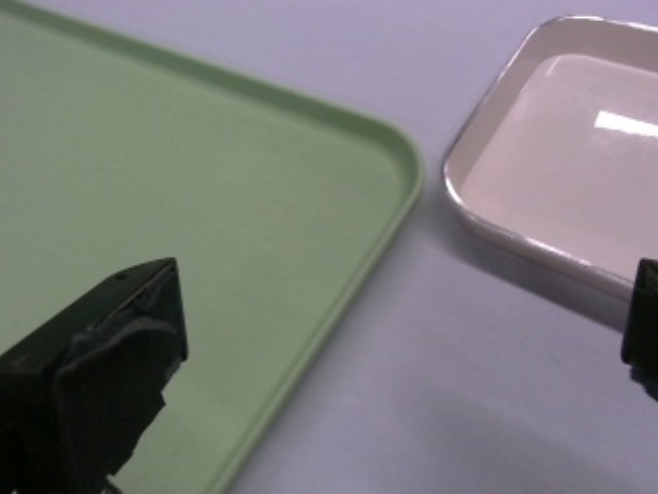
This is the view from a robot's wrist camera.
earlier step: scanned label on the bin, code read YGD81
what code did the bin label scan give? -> YGD81
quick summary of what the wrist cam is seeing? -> Two dark gripper fingers over a pale surface, with part of a flat green tray on the left and a shiny pale dish at the upper right.
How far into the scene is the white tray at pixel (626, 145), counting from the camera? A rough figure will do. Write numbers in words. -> nineteen centimetres
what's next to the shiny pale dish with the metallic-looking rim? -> A green tray is next to it, on its left.
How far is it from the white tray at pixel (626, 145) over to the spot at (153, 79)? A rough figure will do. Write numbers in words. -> twenty-five centimetres
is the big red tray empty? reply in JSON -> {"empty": null, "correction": "there's no big red tray in view, the big tray is green"}
